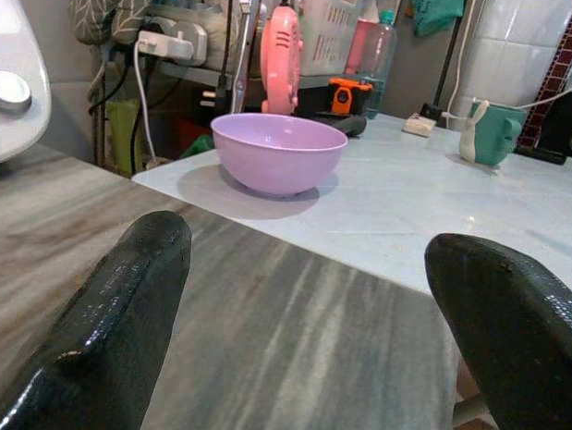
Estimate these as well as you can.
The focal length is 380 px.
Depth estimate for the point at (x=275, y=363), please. 195 mm
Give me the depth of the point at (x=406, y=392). 190 mm
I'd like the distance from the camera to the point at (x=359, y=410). 177 mm
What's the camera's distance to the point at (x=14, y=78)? 338 mm
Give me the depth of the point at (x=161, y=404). 165 mm
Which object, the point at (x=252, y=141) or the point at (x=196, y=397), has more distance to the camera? the point at (x=252, y=141)
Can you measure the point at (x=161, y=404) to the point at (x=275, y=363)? 59 mm
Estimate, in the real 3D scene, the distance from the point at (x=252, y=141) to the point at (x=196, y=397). 325 mm
